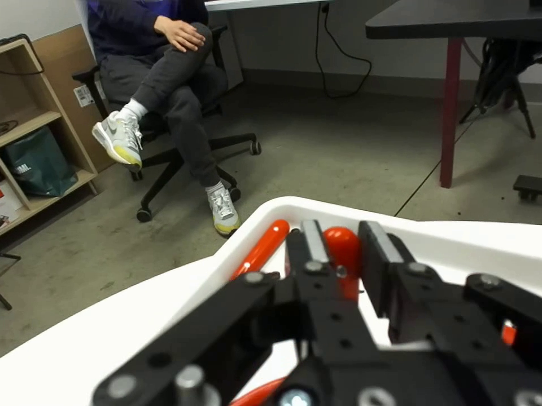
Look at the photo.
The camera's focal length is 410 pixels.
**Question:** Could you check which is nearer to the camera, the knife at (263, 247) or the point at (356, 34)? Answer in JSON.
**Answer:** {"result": "knife at (263, 247)"}

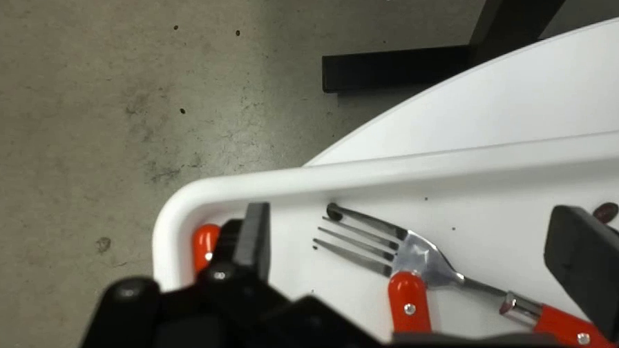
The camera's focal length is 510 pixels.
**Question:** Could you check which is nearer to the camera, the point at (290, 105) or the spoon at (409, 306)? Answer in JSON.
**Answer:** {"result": "spoon at (409, 306)"}

